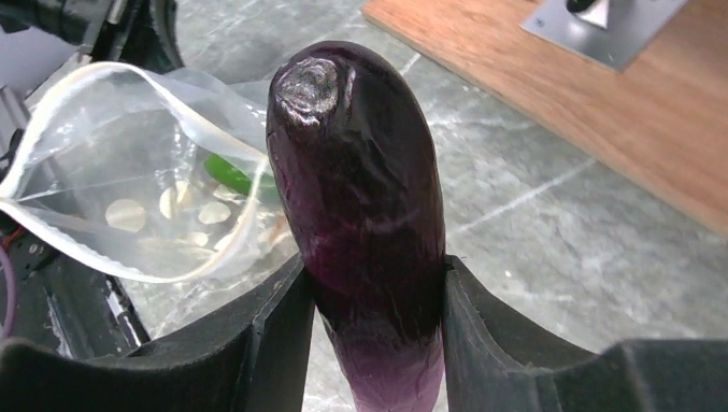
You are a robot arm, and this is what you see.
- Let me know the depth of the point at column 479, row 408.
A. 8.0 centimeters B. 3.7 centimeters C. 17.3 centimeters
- A
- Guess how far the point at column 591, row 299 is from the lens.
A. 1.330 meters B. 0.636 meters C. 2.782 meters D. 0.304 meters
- D
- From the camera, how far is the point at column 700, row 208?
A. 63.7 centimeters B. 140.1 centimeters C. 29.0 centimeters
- C
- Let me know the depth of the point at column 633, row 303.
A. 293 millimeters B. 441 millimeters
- A
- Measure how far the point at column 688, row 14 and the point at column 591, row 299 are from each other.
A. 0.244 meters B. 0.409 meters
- A
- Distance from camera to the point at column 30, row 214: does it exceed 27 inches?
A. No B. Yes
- A
